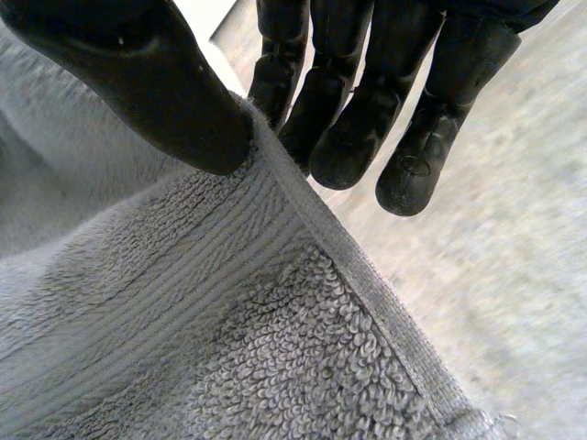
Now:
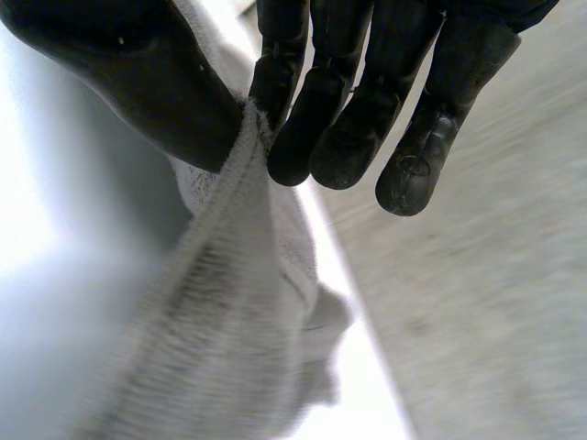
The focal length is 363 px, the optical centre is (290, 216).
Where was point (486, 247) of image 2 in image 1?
[434, 211]
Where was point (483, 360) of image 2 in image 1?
[443, 297]
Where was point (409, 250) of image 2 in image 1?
[378, 222]
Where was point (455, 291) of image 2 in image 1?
[416, 249]
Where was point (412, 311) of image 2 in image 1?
[387, 269]
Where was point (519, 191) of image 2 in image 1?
[453, 163]
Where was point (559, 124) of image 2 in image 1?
[475, 105]
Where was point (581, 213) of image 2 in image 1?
[497, 174]
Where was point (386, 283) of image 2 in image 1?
[365, 251]
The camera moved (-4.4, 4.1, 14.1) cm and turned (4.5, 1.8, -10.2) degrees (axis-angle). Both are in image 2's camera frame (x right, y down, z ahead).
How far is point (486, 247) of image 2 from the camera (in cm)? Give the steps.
In image 1: (434, 211)
Lens distortion: small
Without the rotation = (434, 211) rotated by (-4.5, -1.8, 10.2) degrees = (418, 264)
Shift in x = 418 - 486 = -68 px
Pixels from centre = 418 - 290 = 128 px
Depth = (focal length × move right - pixels from centre × move ahead) / shift = (363 × (-4.4) - 128 × 14.1) / (-68) = (-1597.2 - 1804.8) / (-68) = -3402 / (-68) = 50.0 cm
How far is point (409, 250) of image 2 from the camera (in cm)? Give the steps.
In image 1: (378, 222)
Lens distortion: small
Without the rotation = (378, 222) rotated by (-4.5, -1.8, 10.2) degrees = (362, 265)
Shift in x = 362 - 409 = -47 px
Pixels from centre = 362 - 290 = 72 px
Depth = (focal length × move right - pixels from centre × move ahead) / shift = (363 × (-4.4) - 72 × 14.1) / (-47) = (-1597.2 - 1015.2) / (-47) = -2612.4 / (-47) = 55.6 cm
